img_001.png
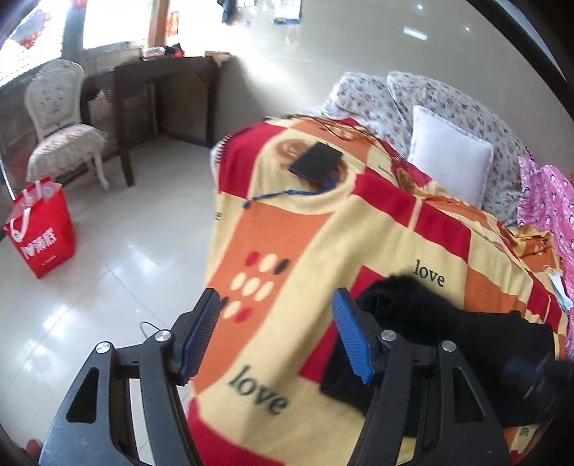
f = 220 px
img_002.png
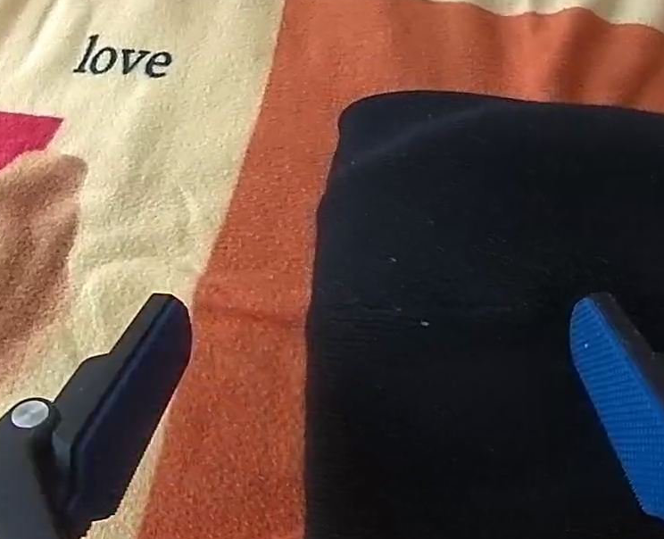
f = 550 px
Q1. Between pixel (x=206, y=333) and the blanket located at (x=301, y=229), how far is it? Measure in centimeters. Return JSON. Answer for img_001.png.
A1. {"result_cm": 32.4}

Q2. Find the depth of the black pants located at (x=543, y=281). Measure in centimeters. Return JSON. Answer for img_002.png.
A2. {"result_cm": 13.3}

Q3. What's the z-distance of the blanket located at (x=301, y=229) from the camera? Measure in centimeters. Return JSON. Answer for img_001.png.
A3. {"result_cm": 39.8}

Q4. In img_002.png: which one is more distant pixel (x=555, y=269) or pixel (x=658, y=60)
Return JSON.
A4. {"result": "pixel (x=658, y=60)"}

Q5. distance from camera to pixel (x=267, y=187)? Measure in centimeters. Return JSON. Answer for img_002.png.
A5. {"result_cm": 20.8}

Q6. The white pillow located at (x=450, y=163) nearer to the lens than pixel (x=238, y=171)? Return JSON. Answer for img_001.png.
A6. {"result": false}

